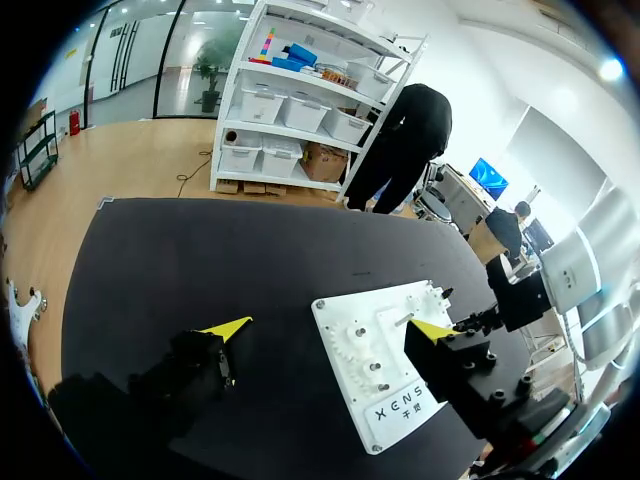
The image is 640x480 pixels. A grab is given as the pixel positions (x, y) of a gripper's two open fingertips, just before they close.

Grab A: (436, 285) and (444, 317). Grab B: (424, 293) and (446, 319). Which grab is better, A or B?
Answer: A

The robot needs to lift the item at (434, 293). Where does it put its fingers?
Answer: [[431, 286], [448, 312]]

